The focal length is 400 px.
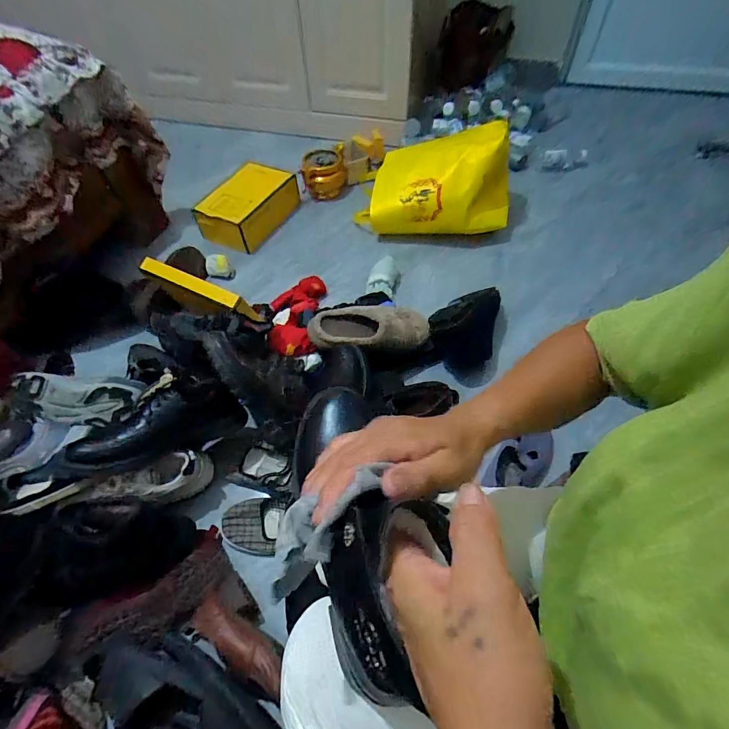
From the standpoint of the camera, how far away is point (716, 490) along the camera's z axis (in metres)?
0.21

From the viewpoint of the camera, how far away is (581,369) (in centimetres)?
36.2

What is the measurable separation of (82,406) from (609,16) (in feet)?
6.92

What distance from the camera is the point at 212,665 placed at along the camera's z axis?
567mm

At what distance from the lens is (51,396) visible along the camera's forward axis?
2.528ft

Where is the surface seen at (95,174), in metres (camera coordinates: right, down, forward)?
(-0.687, -0.486, 1.019)

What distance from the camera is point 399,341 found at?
0.83 m

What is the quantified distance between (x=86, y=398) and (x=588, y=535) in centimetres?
86.4

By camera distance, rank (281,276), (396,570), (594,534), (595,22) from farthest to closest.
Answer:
1. (595,22)
2. (281,276)
3. (594,534)
4. (396,570)

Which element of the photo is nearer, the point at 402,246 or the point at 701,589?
the point at 701,589

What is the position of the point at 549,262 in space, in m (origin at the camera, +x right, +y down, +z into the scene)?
(0.517, -0.284, 1.109)

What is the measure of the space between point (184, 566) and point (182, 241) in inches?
41.00

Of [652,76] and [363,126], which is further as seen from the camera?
[652,76]

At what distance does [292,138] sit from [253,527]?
1534 millimetres

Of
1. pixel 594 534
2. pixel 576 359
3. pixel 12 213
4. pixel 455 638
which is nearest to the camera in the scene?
pixel 455 638

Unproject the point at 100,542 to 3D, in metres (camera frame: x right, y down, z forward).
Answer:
(-0.386, 0.259, 0.582)

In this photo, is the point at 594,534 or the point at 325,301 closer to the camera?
the point at 594,534

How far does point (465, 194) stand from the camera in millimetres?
1035

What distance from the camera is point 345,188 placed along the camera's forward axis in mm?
1271

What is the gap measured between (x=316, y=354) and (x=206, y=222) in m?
0.61

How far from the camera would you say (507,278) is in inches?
42.20

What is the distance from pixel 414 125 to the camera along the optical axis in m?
1.34

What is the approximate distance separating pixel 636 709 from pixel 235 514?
2.136 feet
